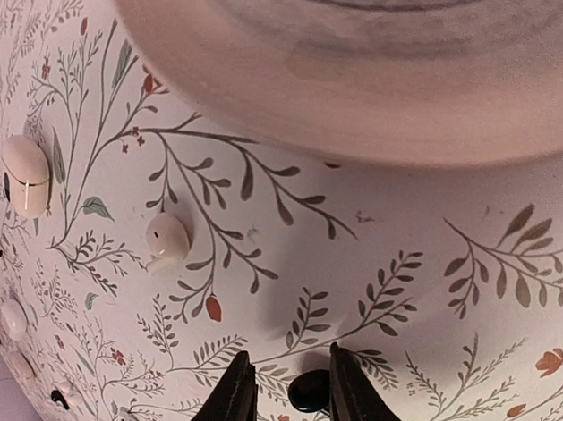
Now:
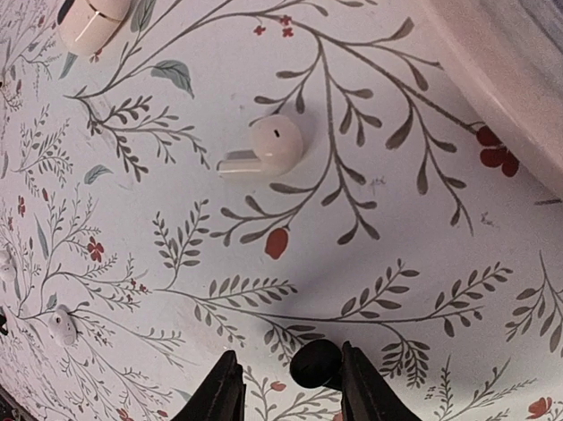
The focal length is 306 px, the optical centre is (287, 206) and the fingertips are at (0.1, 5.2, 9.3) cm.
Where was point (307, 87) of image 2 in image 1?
[170, 179]
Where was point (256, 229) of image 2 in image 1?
[196, 303]
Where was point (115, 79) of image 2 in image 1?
[67, 225]
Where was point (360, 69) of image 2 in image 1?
[195, 143]
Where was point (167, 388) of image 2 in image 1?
out of view
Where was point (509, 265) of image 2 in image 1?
[415, 249]
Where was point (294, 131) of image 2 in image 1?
[172, 223]
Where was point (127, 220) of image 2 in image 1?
[124, 327]
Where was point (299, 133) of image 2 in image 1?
[178, 222]
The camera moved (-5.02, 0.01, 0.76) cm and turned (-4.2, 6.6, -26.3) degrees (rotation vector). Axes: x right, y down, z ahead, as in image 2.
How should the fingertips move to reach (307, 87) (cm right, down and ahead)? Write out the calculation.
In image 1: (170, 179)
Lens distortion: small
Corrected for the turn = (170, 179) rotated by (4.2, -6.6, 26.3) degrees = (158, 94)
Shift in x = 158 - 307 = -149 px
Pixels from centre = 158 - 287 = -129 px
Depth = (focal length × move right - pixels from centre × move ahead) / shift = (306 × (-5.02) - (-129) × 0.76) / (-149) = (-1536.12 - (-98.04)) / (-149) = -1438.08 / (-149) = 9.7 cm
Right of the camera ≈ 0.7 cm
Down from the camera ≈ -4.0 cm
Offset = (right, down, depth) - fingertips = (0.7, -4.0, 9.7) - (0.1, 5.2, 9.3) = (0.6, -9.2, 0.4) cm
Is that point where the fingertips would close? no
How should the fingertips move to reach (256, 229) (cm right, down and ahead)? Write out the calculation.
In image 1: (196, 303)
Lens distortion: too large to triangulate
Estimated depth ≈ 10.3 cm
Right of the camera = (x - centre x) × depth / focal length = (256 - 287) × 10.3 / 306 = -1.0 cm
Down from the camera = (y - centre y) × depth / focal length = (229 - 206) × 10.3 / 306 = 0.8 cm
Offset = (right, down, depth) - fingertips = (-1.0, 0.8, 10.3) - (0.1, 5.2, 9.3) = (-1.1, -4.4, 1.0) cm
Is that point where the fingertips would close? no
